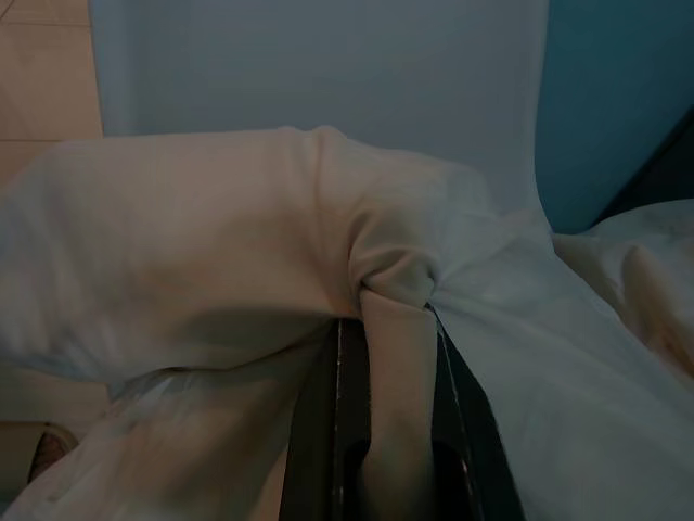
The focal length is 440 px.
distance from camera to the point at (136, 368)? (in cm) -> 11.3
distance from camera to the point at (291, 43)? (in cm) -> 29.4
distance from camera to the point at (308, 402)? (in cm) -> 7.1
